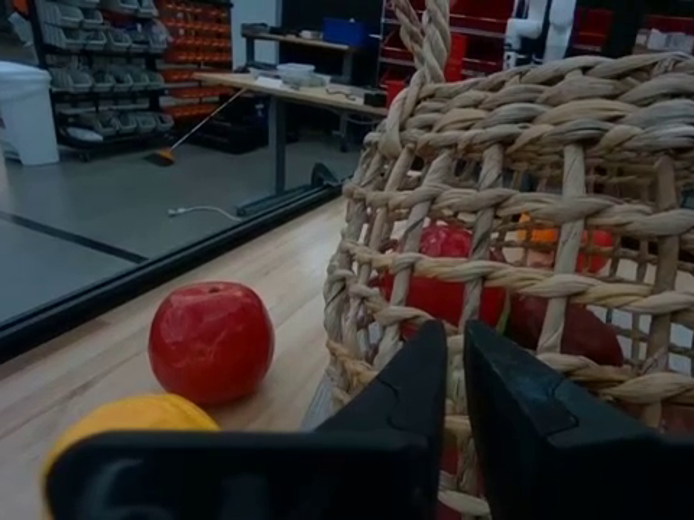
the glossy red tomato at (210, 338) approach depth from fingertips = 0.166 metres
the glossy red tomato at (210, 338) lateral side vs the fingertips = left
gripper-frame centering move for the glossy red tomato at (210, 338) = 0.143 metres left, 0.090 metres down
